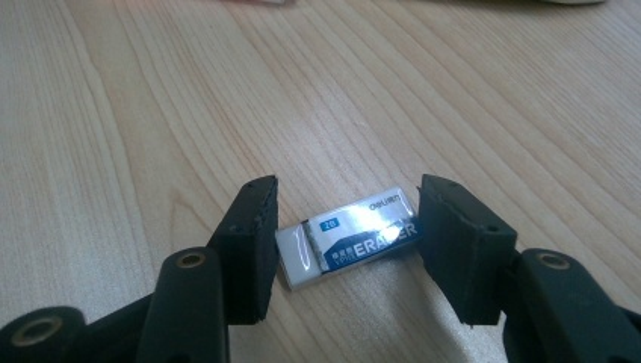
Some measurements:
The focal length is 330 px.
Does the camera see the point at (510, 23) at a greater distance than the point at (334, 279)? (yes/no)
Yes.
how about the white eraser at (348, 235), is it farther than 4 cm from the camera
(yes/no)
Yes.
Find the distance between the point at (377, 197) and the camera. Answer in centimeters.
8.9
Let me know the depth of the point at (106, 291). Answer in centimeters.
10.4
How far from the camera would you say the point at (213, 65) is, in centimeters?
14.6
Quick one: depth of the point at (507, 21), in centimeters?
15.4
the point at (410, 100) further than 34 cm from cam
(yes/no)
No.
